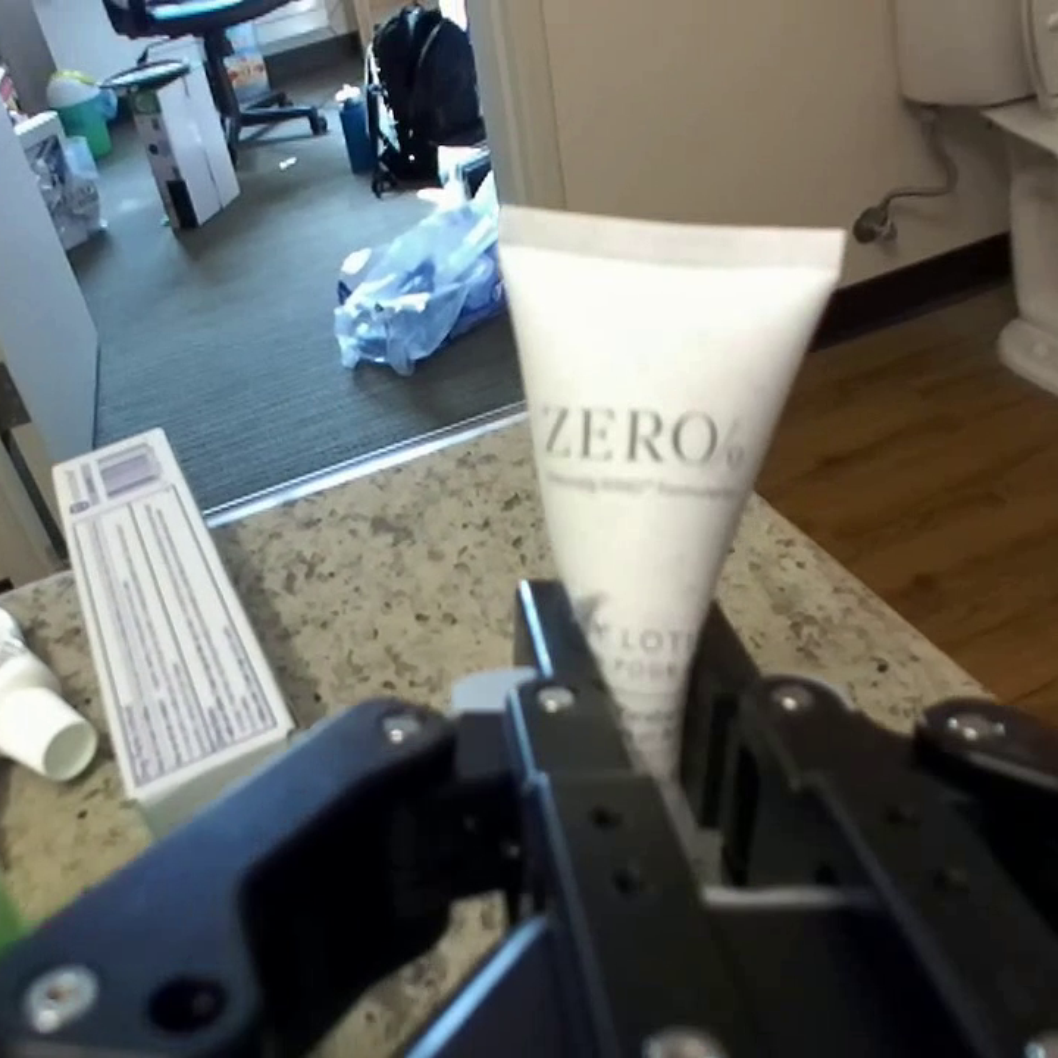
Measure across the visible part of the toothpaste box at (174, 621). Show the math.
True size ≈ 3.3 cm
Edges: (94, 657), (237, 595)
Size in pixels = √((237 - 94)² + (657 - 595)²) = 156 px
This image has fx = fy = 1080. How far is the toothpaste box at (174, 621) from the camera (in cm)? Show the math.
Distance = focal length × true size / size in pixels = 1080 × 3.3 / 156 = 22.8 cm
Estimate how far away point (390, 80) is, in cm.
260.0
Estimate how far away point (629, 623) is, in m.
0.15
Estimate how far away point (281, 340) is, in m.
2.29
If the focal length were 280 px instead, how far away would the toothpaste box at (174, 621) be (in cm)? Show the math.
Distance = focal length × true size / size in pixels = 280 × 3.3 / 156 = 5.9 cm
